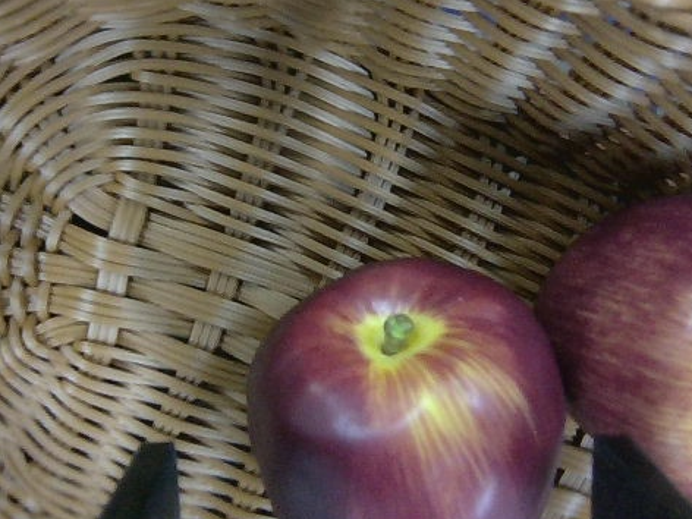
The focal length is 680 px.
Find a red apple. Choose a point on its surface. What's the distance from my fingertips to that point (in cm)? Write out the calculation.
Where the fingertips would meet: at (380, 453), depth ≈ 16.0 cm
Red apple: at (406, 399), depth ≈ 14.3 cm
Forward = object depth - fingertip depth = 14.3 - 16.0 = -1.7 cm
Right of the fingertips ≈ 0.4 cm
Down from the fingertips ≈ -1.7 cm
Straight-line distance = √(forward² + right² + down²) = √((-1.7)² + 0.4² + (-1.7)²) = 2.4 cm
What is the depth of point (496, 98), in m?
0.20
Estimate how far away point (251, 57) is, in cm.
19.7
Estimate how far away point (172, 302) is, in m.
0.20
